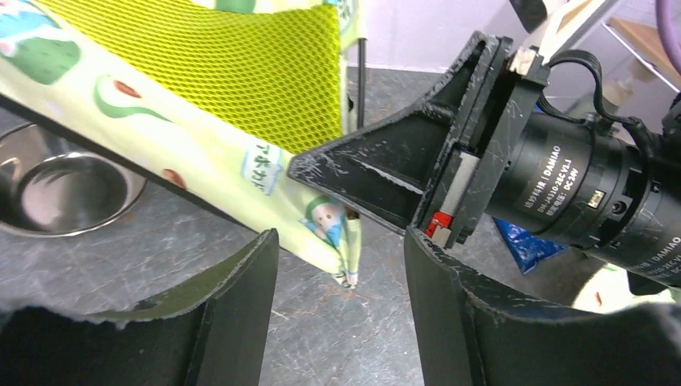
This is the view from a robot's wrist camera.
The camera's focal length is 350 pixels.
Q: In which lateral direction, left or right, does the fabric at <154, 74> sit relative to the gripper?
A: left
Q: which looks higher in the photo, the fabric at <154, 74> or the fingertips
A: the fabric at <154, 74>
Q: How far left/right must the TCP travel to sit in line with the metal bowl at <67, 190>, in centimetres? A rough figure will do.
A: 29 left
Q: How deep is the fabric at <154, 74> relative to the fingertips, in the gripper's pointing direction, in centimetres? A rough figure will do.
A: 11
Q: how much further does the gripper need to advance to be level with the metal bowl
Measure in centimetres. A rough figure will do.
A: 15
